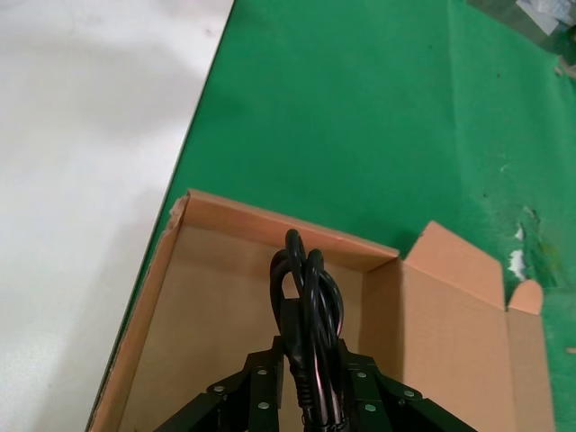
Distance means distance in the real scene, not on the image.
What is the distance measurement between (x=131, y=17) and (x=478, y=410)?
0.467 metres

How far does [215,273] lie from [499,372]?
0.283 m

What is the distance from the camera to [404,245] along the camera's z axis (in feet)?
1.166

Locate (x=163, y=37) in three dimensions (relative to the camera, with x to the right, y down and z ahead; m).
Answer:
(-0.120, -0.172, 0.333)

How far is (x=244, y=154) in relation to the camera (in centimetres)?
32.4

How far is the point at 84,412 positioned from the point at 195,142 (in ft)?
0.702

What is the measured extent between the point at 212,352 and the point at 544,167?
0.495 m

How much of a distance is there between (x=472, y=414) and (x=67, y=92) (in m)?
0.422

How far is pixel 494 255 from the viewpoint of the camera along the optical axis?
1.294 feet

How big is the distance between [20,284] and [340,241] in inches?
8.72

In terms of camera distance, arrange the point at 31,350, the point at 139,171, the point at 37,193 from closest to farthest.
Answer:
the point at 31,350 → the point at 37,193 → the point at 139,171

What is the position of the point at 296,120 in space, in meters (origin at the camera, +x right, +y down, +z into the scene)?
(0.007, -0.100, 0.359)

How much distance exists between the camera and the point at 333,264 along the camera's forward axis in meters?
0.317

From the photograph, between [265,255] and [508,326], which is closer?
[265,255]

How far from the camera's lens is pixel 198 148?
0.309 meters

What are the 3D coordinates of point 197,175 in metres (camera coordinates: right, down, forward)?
(-0.079, -0.037, 0.301)

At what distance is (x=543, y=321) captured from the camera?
0.385 meters

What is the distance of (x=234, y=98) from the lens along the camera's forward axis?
0.340m

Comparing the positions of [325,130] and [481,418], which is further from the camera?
[325,130]

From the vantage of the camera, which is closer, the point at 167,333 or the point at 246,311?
the point at 167,333

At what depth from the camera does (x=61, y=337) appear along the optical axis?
0.223 m

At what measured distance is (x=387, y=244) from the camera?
349mm

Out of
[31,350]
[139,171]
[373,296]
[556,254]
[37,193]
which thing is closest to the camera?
[31,350]
